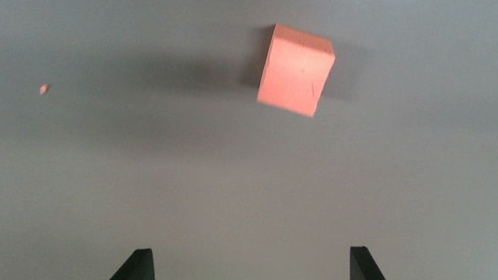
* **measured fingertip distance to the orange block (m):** 0.186
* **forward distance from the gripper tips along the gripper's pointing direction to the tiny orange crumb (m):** 0.247
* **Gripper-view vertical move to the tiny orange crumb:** up
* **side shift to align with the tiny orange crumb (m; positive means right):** -0.264
